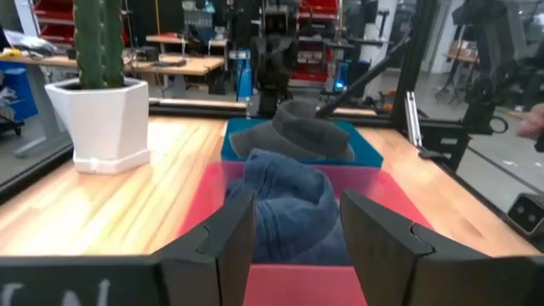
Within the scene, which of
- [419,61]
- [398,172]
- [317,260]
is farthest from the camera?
[419,61]

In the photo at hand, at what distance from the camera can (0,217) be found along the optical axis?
35.3cm

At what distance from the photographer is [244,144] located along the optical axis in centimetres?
44.0

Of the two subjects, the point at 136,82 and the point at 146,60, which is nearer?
the point at 136,82

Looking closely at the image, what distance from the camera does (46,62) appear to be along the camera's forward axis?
187.1 centimetres

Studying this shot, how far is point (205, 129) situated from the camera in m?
0.695

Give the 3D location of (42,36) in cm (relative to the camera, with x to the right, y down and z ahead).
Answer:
(-369.9, -190.6, 435.3)

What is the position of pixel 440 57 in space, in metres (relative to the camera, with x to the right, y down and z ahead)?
(2.831, -1.683, 4.641)

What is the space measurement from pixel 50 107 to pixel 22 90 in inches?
34.98

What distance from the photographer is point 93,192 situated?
42.2 centimetres

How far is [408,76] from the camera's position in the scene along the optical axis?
0.725 m

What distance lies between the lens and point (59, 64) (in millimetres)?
1867

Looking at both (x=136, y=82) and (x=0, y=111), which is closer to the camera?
(x=136, y=82)

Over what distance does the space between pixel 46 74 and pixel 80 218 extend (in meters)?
2.778

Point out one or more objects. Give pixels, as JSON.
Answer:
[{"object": "hat", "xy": [289, 208]}]

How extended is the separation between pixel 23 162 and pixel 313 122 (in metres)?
2.727

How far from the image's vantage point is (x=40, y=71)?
231.8 cm

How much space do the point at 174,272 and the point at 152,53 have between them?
2403 mm
